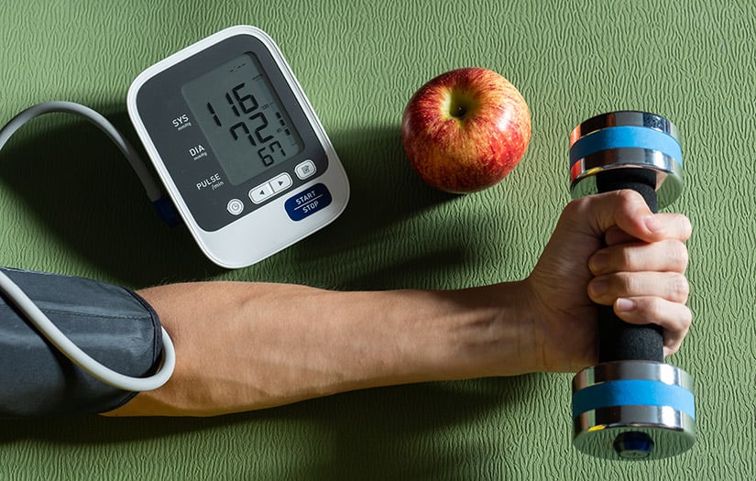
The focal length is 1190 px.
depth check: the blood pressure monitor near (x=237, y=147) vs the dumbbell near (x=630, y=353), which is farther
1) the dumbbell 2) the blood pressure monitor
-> 2)
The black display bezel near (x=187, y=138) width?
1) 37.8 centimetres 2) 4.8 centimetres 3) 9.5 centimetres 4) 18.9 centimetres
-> 3)
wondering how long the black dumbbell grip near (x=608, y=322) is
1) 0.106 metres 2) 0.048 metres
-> 1)
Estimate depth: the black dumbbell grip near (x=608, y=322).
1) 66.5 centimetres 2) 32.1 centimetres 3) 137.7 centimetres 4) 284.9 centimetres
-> 1)
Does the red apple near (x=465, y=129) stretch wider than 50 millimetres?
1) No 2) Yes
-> 2)
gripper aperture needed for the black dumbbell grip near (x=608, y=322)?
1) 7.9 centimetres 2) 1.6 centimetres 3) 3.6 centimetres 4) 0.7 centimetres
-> 3)
